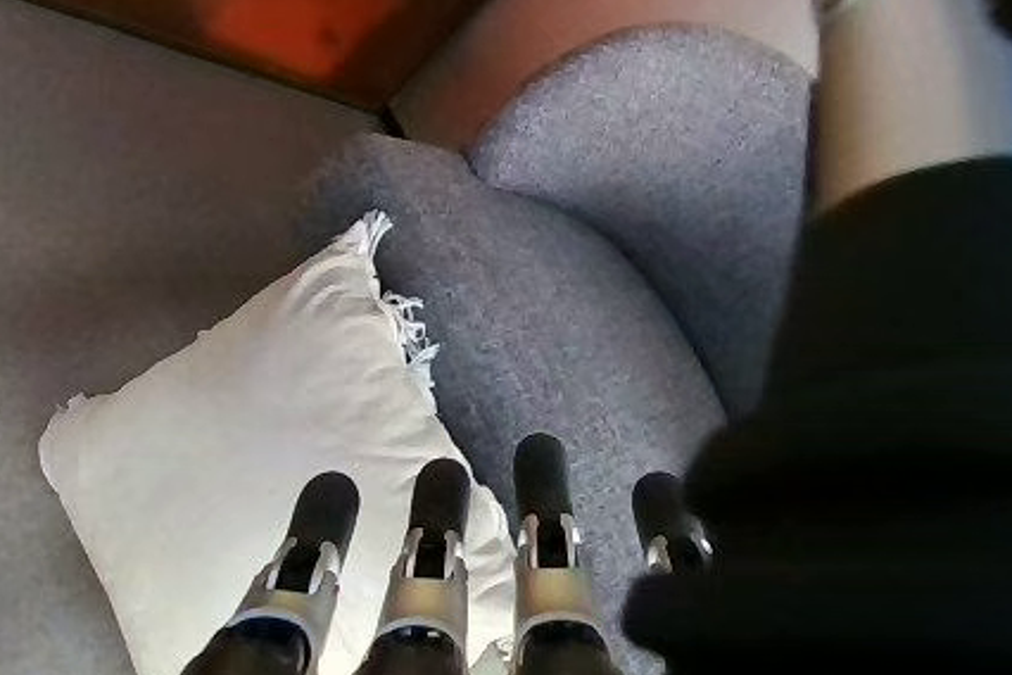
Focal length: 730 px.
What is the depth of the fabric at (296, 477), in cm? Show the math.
Actual size ≈ 30.8 cm
Edges: (95, 567), (434, 416)
Size in the image = √((434 − 95)² + (567 − 416)²) = 371 px
Depth = focal length × actual size / size in the image = 730 × 30.8 / 371 = 60.6 cm
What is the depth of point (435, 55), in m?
1.539
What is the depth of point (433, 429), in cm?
60.9
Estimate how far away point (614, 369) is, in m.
0.794
